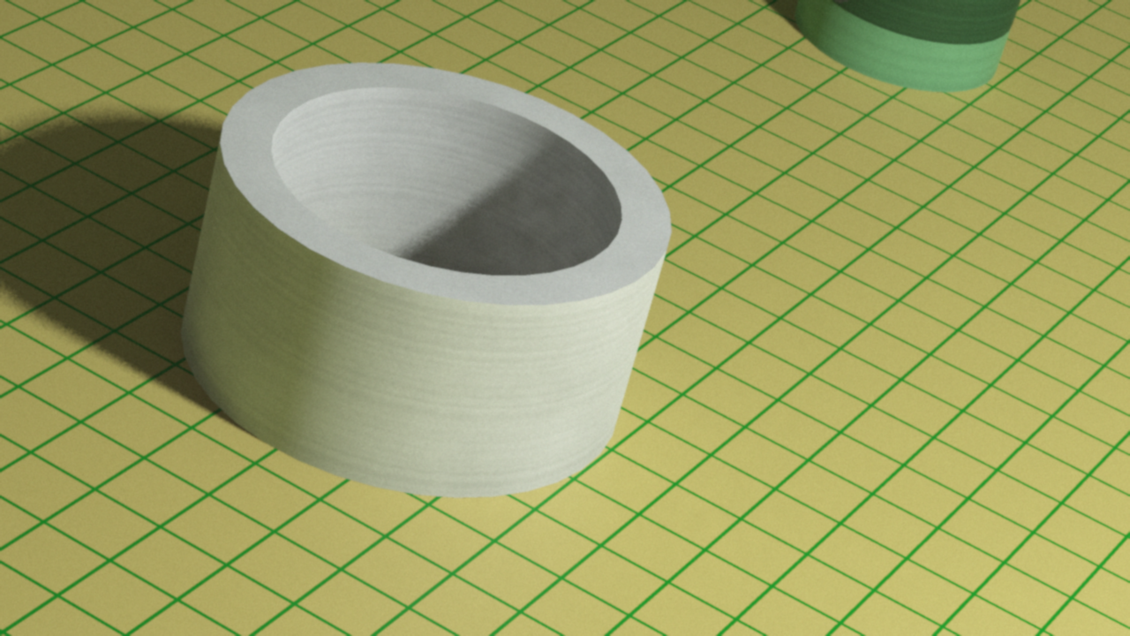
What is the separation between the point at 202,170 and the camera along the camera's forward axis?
77.5 centimetres

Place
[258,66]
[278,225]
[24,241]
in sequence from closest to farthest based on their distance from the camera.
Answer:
[278,225], [24,241], [258,66]

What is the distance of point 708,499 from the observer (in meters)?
0.707

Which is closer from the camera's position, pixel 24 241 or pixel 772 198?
pixel 24 241

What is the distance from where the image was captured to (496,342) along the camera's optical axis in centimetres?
66.5

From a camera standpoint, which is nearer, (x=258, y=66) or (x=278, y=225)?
(x=278, y=225)

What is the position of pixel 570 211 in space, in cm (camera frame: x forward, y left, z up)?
(73.0, -0.1, 2.4)

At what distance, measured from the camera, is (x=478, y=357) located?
667mm

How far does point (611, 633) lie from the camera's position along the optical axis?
65.8 centimetres

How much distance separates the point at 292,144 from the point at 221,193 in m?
0.036

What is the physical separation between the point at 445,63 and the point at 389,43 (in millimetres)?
15

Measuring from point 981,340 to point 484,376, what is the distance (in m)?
0.170

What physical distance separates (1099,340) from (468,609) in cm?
22.1

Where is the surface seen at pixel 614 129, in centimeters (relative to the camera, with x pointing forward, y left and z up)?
(84.1, -1.3, 4.8)

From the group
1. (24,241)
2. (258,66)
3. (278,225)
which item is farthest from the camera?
(258,66)

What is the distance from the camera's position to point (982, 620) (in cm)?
69.3

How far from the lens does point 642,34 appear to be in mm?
891

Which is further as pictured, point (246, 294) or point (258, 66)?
point (258, 66)

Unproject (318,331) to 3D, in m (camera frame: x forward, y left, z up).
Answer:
(0.668, 0.050, -0.003)

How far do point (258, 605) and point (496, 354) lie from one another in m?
0.072

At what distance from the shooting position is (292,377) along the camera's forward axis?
0.676m

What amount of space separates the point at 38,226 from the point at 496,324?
12.9cm

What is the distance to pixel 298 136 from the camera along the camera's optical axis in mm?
717
